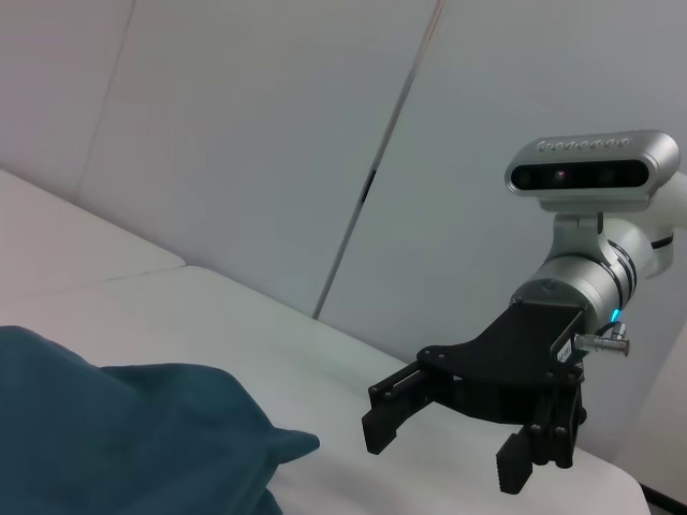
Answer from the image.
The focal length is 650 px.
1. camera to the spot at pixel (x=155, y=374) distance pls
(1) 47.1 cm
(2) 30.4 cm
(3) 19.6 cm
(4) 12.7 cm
1
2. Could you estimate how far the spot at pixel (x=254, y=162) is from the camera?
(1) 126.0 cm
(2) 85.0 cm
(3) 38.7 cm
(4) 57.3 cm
2
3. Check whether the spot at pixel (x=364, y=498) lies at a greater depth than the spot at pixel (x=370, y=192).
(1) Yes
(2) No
2
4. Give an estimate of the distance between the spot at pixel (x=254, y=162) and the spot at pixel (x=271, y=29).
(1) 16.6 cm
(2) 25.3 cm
1
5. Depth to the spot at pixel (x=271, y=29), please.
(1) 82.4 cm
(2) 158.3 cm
1
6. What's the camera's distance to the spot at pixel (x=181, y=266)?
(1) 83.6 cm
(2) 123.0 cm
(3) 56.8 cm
1
